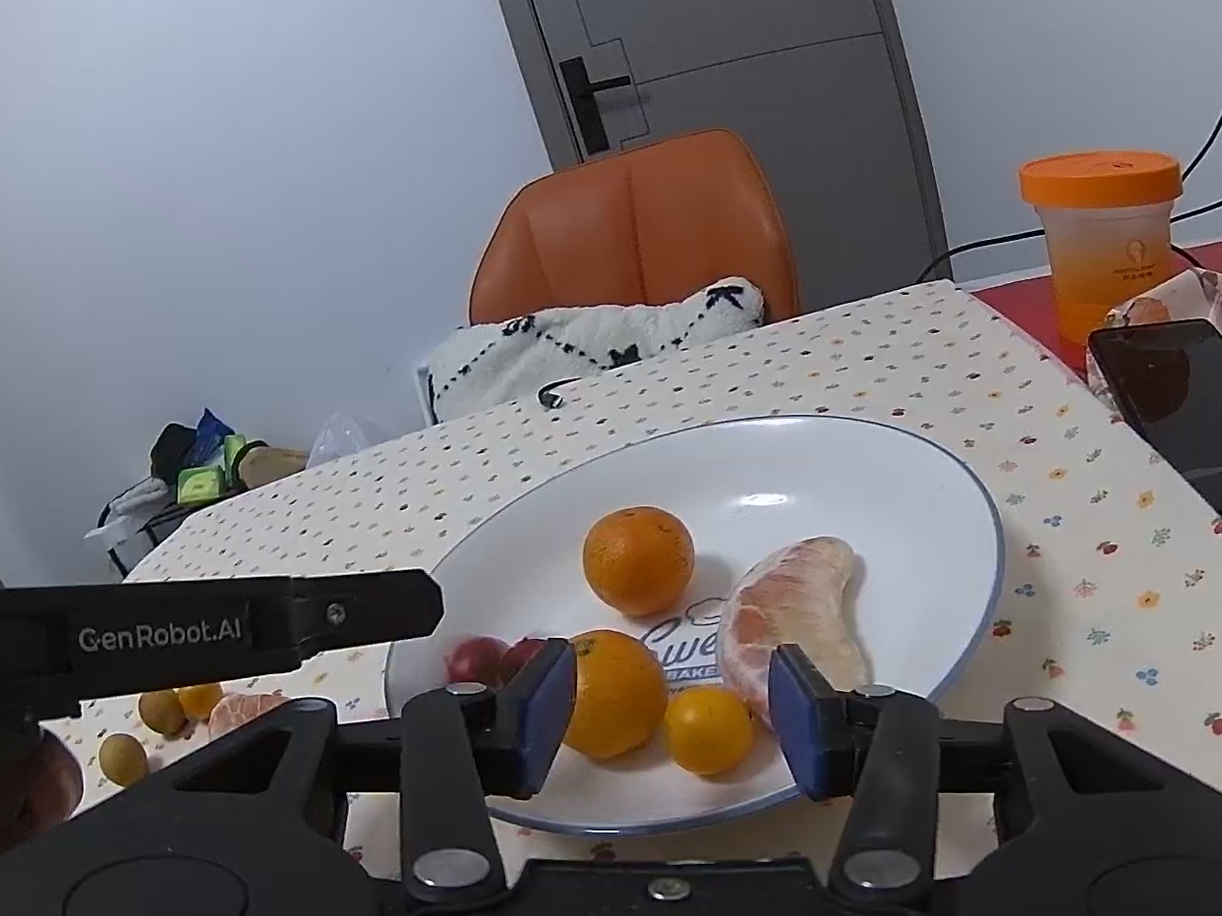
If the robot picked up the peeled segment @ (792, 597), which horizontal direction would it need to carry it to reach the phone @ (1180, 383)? Right.
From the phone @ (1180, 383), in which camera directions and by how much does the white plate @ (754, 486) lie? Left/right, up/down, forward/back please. Left 8 inches, down 2 inches, forward 1 inch.
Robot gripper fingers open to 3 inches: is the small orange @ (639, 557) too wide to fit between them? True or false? False.
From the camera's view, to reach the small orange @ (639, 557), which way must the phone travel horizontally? Left.
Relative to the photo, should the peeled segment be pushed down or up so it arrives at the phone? Up.
